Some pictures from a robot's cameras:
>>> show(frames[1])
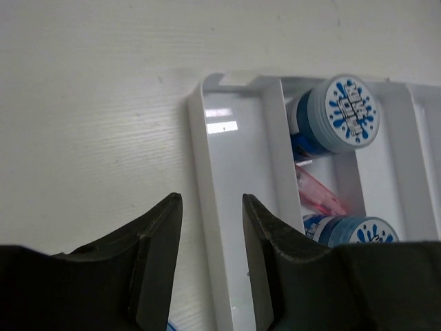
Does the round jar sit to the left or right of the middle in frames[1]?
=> right
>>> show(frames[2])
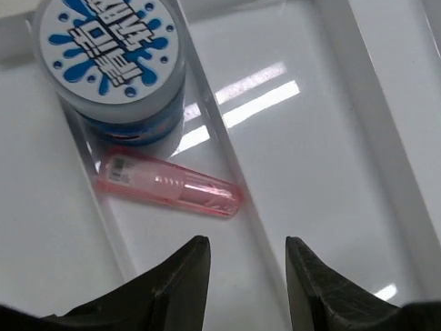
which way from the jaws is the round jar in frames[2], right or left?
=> left
